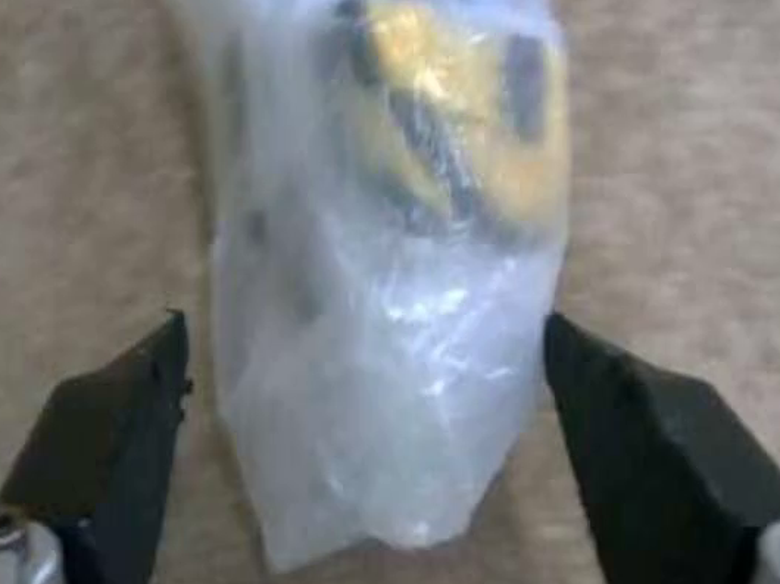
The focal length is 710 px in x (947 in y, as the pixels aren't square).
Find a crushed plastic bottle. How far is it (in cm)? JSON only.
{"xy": [390, 284], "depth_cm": 12.0}
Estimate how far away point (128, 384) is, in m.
0.10
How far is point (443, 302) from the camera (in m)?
0.12
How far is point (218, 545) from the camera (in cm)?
14.4
